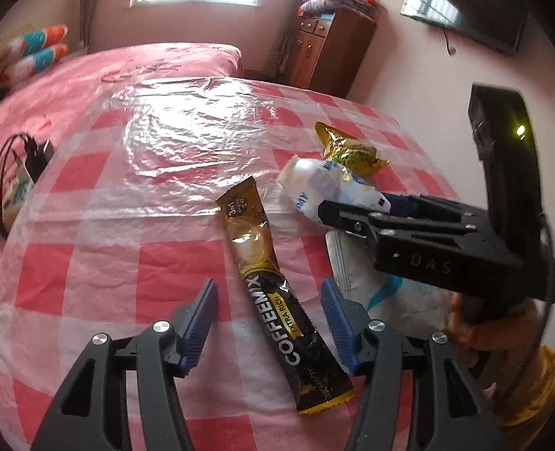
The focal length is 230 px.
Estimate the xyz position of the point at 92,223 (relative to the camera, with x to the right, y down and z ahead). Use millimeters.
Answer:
(-137, -2, 126)

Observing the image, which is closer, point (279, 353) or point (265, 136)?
point (279, 353)

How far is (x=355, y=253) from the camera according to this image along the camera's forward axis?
148 mm

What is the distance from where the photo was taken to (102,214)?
5.21 inches

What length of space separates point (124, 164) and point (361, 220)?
0.203 metres

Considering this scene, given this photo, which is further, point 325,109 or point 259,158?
point 325,109

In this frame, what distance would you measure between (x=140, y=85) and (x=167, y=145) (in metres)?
0.225

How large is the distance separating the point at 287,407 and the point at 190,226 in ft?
0.431

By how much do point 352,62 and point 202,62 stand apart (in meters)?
1.073

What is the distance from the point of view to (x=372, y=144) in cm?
30.7

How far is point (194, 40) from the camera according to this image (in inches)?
65.12

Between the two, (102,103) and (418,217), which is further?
(102,103)

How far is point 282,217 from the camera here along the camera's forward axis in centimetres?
17.3

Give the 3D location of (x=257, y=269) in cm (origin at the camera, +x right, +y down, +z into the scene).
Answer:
(-1.1, 2.5, 12.6)

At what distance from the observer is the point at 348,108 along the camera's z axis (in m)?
0.386

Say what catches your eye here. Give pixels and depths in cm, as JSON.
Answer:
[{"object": "red-checked tablecloth", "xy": [100, 265], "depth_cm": 11.1}, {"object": "bottle", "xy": [316, 192], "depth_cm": 16.4}]

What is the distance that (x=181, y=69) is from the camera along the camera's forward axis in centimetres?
58.2

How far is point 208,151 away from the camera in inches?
7.94
